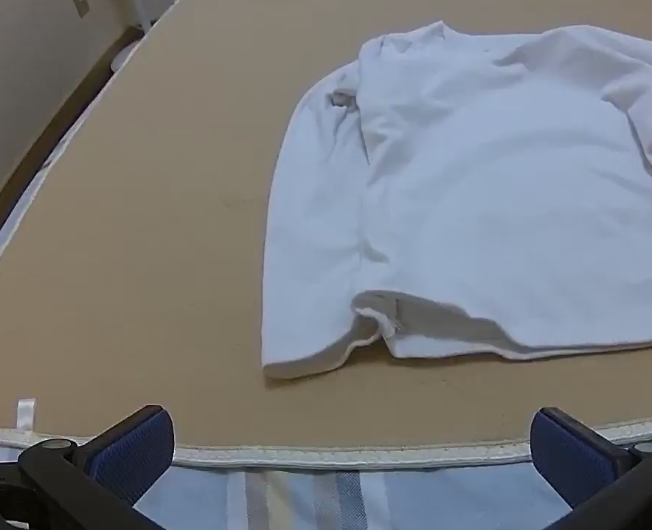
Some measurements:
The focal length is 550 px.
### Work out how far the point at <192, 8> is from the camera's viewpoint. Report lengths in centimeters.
103.4cm

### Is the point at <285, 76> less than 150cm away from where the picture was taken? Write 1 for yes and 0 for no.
1

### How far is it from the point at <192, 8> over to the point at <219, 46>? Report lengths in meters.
0.282m

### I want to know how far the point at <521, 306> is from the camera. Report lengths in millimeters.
383mm

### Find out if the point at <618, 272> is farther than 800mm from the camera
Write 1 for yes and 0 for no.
0

